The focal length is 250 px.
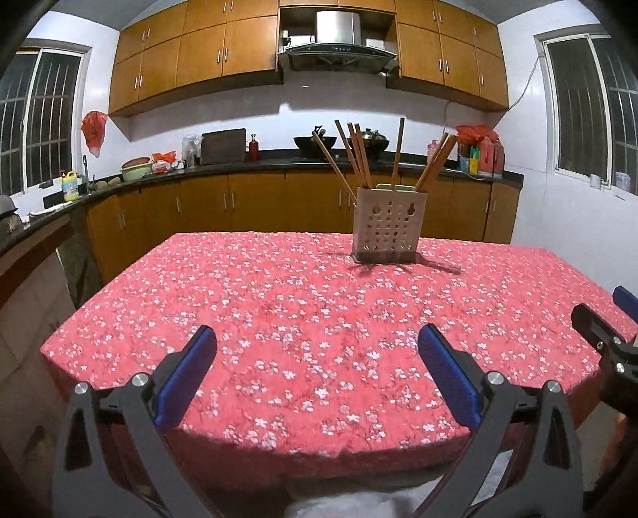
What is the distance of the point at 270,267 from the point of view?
1.432ft

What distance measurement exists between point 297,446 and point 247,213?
1.533 meters

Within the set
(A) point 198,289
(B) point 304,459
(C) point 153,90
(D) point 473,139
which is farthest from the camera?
(D) point 473,139

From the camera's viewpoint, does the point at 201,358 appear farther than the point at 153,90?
No

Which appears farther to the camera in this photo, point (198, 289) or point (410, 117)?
point (410, 117)

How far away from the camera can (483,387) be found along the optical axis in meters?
0.061

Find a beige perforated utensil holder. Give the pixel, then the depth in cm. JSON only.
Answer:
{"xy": [388, 228], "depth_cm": 43.0}

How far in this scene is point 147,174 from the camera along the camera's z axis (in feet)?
5.428

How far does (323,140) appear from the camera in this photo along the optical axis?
151.3 centimetres

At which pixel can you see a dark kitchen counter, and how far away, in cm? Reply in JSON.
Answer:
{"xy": [238, 166], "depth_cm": 142.5}

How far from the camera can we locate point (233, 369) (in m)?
0.222

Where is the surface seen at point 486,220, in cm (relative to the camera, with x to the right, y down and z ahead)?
(132.6, -31.2, 158.5)

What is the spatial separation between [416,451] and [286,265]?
1.182 feet

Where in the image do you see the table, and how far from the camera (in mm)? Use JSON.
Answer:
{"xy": [303, 310], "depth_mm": 322}

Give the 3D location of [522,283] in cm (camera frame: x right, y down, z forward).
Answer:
(42.3, 4.7, 37.4)

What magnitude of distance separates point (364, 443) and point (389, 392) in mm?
60

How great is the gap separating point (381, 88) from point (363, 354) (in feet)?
7.126

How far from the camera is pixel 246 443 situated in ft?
0.493

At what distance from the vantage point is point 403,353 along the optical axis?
24.7 cm

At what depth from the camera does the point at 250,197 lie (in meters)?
1.501
